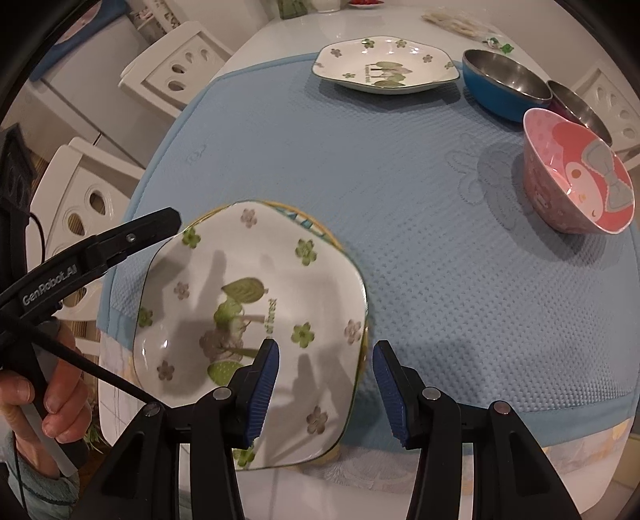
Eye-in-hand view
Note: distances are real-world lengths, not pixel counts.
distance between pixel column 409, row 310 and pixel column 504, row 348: 0.084 metres.
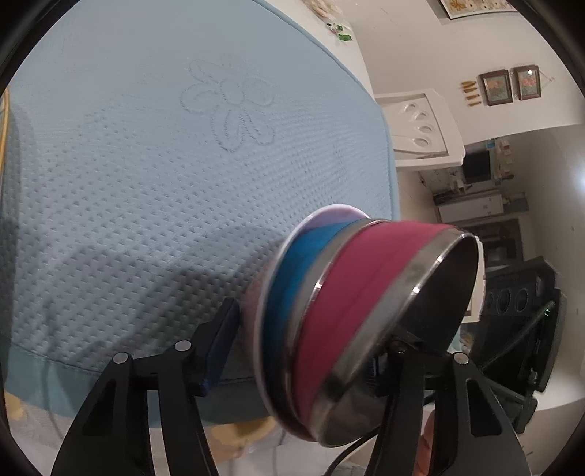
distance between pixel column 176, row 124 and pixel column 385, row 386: 0.174 metres.
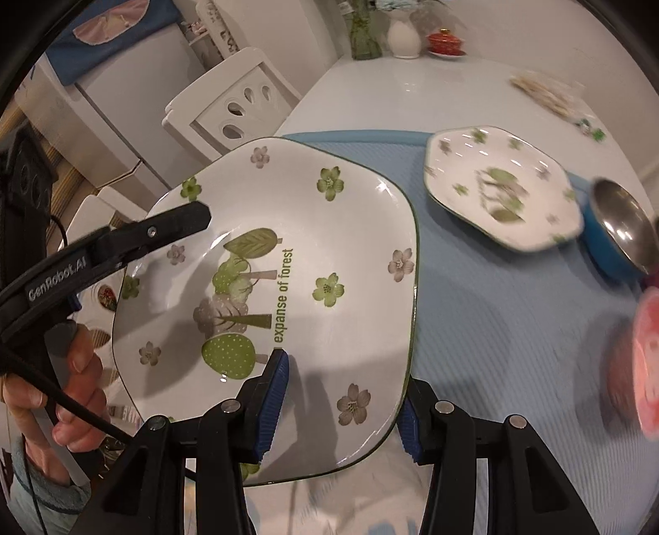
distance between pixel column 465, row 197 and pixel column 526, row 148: 0.129 metres.
